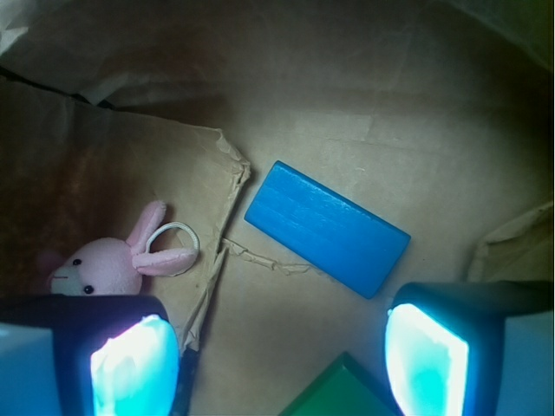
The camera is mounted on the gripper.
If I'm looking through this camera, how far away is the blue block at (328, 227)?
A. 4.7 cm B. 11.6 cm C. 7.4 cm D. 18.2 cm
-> B.
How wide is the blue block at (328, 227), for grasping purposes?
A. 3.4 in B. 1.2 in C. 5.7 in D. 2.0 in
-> B.
